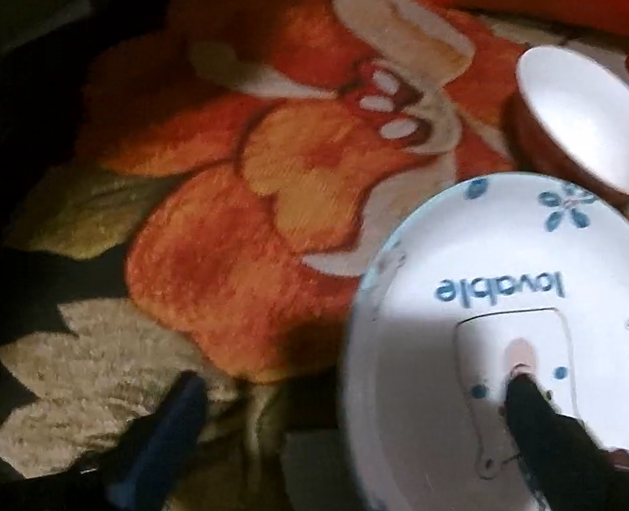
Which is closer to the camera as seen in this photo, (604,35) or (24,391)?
(24,391)

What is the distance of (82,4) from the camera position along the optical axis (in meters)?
0.223

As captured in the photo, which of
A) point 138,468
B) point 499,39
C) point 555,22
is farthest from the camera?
point 555,22

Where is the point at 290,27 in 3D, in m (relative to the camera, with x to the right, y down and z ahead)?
(-0.019, -0.149, 0.236)

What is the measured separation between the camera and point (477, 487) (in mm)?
138

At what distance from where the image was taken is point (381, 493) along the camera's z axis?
119mm

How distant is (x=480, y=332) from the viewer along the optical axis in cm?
16.3

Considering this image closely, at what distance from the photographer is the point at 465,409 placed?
0.491ft

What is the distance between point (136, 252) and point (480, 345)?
0.156 metres

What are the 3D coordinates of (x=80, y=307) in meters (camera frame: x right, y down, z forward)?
(-0.105, 0.022, 0.159)

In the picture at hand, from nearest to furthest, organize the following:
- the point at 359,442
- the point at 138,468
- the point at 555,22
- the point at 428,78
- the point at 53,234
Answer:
1. the point at 138,468
2. the point at 359,442
3. the point at 53,234
4. the point at 428,78
5. the point at 555,22

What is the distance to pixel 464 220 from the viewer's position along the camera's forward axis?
0.166 m

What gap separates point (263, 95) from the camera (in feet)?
0.691

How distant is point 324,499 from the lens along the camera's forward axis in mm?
140

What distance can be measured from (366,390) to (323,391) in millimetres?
25

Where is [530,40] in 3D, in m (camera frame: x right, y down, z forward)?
(0.174, -0.182, 0.269)

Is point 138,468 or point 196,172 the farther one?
point 196,172

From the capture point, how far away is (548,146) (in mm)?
167

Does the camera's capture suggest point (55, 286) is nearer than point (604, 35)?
Yes

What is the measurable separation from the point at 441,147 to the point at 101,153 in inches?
7.16

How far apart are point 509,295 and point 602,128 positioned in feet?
0.460

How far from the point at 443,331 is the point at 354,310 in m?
0.052

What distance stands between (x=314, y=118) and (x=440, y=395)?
150 millimetres
